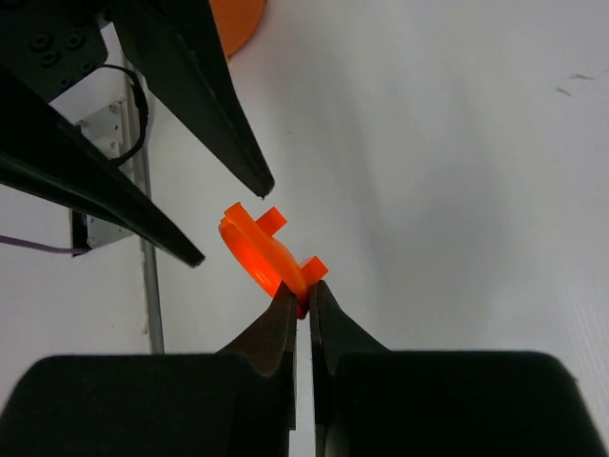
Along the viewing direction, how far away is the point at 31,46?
116 millimeters

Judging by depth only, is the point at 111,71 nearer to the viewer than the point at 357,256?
no

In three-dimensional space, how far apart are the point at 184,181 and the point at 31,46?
363 millimeters

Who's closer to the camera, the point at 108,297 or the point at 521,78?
the point at 521,78

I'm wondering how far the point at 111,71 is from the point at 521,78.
536 millimeters

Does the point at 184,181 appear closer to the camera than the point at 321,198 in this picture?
no

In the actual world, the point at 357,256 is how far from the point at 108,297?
340 millimeters

